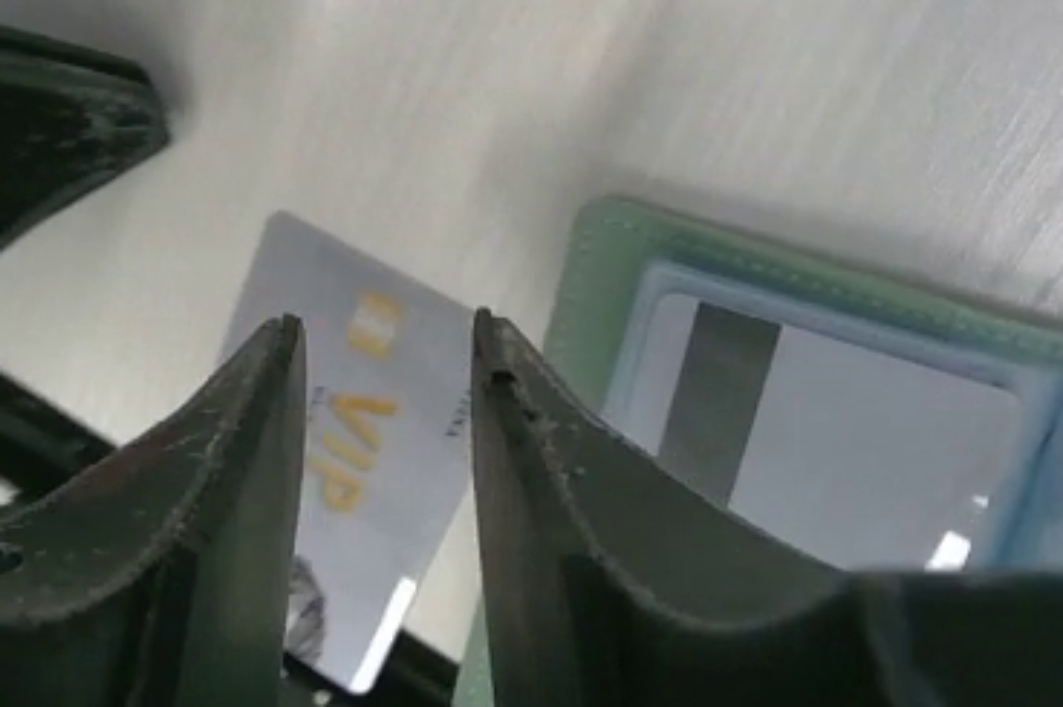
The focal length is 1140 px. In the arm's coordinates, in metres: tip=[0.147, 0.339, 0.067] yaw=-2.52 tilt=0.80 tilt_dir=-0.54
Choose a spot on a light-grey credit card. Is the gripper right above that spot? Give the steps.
Light-grey credit card: at (388, 339)
Going straight down, the gripper lands at: (503, 264)
Gap right in the picture ≈ -0.022 m
Gap up in the picture ≈ -0.016 m
Picture right, in the arm's axes = (cos(yaw), sin(yaw)) = (cos(-2.52), sin(-2.52)) = (-0.813, -0.582)
Picture up, in the arm's axes = (-sin(yaw), cos(yaw)) = (0.582, -0.813)
Move = gap right × picture right + gap up × picture up = -0.022 × (-0.813, -0.582) + (-0.016) × (0.582, -0.813) = (0.009, 0.026) m
New position = tip + move = (0.147, 0.339) + (0.009, 0.026) = (0.156, 0.365) m
Distance to move = √(0.009² + 0.026²) = 0.028 m
Lined up (within 0.02 m)? 0.028 ≥ 0.02, so no
